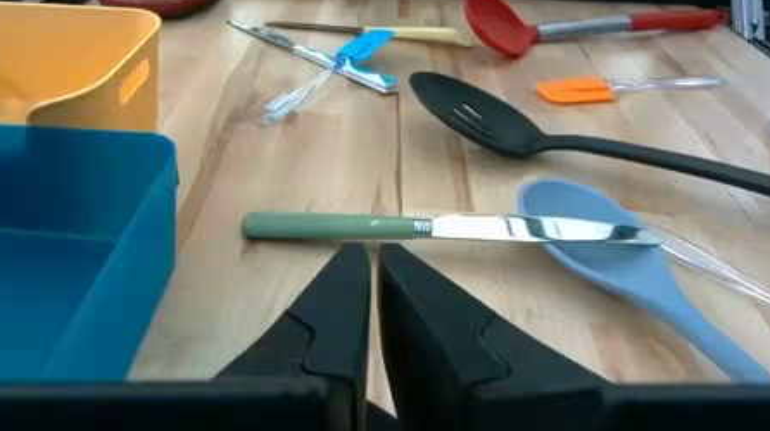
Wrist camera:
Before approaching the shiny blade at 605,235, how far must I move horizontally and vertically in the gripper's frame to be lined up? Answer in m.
Right 0.127m, then down 0.067m
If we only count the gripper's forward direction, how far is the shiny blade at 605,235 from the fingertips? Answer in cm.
Approx. 14.6cm
